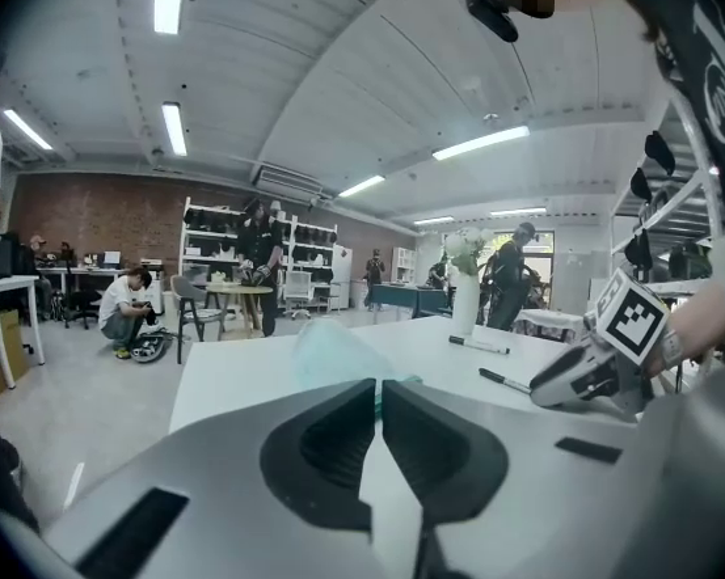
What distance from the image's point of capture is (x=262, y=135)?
2.346 meters

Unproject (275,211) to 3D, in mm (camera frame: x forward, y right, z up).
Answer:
(3602, -1710, 1515)

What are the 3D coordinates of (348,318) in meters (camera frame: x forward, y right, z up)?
(3.869, -0.285, -0.580)

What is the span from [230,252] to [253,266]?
1802 millimetres

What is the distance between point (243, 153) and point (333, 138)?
166.9cm

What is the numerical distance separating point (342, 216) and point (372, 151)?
7.509 ft

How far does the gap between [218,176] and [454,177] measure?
4569 mm

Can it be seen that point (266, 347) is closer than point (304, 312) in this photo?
Yes

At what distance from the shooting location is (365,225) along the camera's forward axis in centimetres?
532.0

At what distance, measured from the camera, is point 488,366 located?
322 millimetres

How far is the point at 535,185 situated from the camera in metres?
2.672

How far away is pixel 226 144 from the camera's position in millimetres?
2452

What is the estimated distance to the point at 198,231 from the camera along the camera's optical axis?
2795mm

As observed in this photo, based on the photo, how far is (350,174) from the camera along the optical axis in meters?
3.611

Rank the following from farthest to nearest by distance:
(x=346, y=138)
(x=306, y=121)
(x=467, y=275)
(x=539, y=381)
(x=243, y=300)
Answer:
(x=346, y=138) → (x=306, y=121) → (x=243, y=300) → (x=467, y=275) → (x=539, y=381)

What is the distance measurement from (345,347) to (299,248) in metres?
3.999

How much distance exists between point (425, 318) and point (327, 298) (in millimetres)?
3765

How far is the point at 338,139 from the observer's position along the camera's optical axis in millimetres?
2496

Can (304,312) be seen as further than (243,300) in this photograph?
Yes

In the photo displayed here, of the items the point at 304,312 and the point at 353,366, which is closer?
the point at 353,366

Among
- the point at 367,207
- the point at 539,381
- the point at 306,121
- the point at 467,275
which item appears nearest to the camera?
the point at 539,381

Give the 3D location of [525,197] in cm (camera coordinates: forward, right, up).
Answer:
(293.4, 315.6, 182.8)

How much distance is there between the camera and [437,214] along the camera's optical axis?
4617 mm
